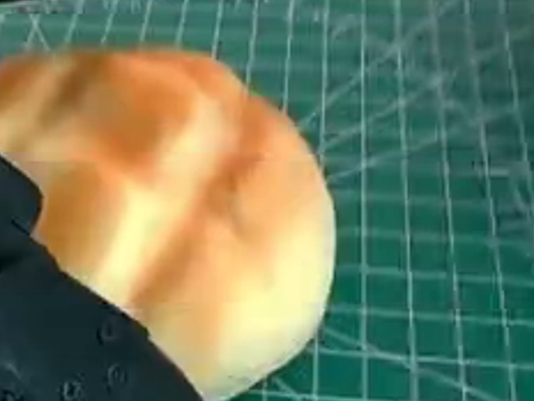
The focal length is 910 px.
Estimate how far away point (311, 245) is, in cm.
15.9
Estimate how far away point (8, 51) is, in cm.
23.3
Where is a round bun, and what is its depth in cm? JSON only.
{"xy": [164, 208], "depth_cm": 14.7}
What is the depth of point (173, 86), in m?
0.160
